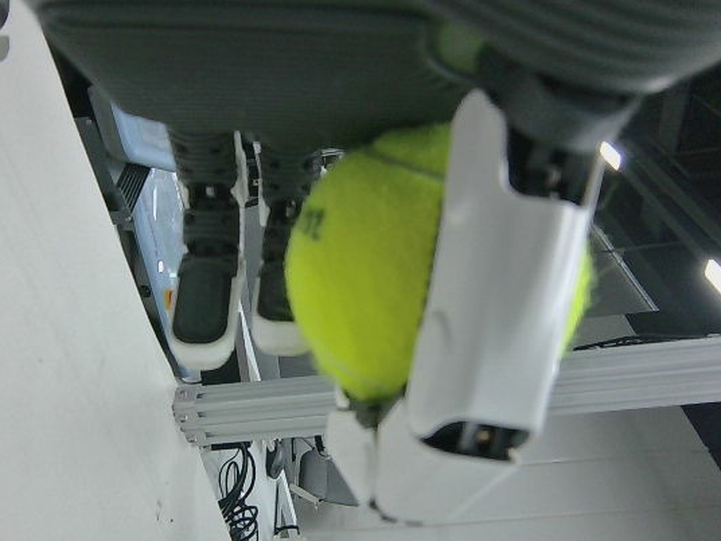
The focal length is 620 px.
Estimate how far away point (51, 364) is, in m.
0.449
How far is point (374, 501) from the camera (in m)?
0.111
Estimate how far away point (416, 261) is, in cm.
9.7
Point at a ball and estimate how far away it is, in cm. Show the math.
Pixel: (382, 284)
Edge pixels: (339, 386), (379, 136)
Size in the image = √((379 − 339)² + (386 − 136)²) = 253 px
Actual size ≈ 4.3 cm
Distance = focal length × actual size ÷ size in the image = 620 × 4.3 ÷ 253 = 10.5 cm
